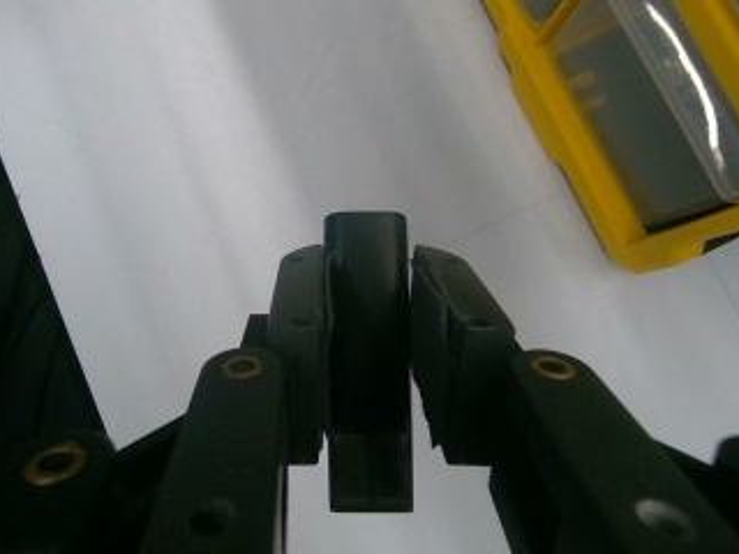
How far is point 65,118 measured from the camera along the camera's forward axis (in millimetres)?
275

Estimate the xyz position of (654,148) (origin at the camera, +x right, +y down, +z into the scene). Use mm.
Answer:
(131, -59, 241)

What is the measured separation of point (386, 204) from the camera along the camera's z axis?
0.29 metres

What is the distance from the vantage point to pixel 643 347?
11.48 inches

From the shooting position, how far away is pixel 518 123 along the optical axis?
0.30m

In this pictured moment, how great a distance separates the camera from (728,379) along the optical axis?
0.29m

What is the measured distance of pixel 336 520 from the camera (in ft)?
0.85

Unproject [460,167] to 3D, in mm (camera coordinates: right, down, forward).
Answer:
(52, -64, 296)

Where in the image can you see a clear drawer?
(687, 98)

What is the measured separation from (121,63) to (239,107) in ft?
0.25

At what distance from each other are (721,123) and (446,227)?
130 millimetres

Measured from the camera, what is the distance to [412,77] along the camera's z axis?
30.1cm

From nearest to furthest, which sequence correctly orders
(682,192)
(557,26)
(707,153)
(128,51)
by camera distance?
1. (707,153)
2. (682,192)
3. (557,26)
4. (128,51)

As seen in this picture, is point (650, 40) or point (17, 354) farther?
point (17, 354)

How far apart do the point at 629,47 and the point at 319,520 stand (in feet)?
0.88

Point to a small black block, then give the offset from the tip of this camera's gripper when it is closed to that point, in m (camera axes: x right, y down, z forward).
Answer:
(368, 347), offset (0.000, 0.005, -0.015)

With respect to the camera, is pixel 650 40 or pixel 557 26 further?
pixel 557 26

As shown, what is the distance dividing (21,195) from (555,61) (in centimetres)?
30.4

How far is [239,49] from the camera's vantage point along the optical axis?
29.2cm
